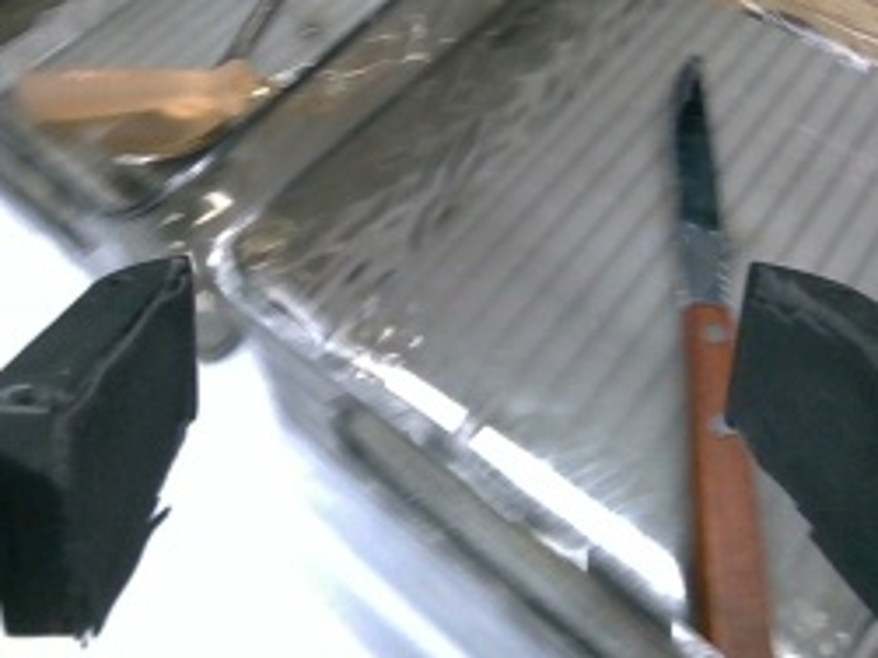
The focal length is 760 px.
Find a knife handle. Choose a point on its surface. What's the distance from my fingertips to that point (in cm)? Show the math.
Where the fingertips would meet: pixel (447, 304), depth ≈ 11.2 cm
Knife handle: pixel (725, 502), depth ≈ 18.8 cm
Forward = object depth - fingertip depth = 18.8 - 11.2 = 7.6 cm
Right of the fingertips ≈ 7.6 cm
Down from the fingertips ≈ 5.5 cm
Distance = sqrt(forward^2 + right^2 + down^2) = sqrt(7.6^2 + 7.6^2 + 5.5^2) = 12.1 cm
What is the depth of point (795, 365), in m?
0.084
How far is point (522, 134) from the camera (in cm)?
26.0
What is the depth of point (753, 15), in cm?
29.9
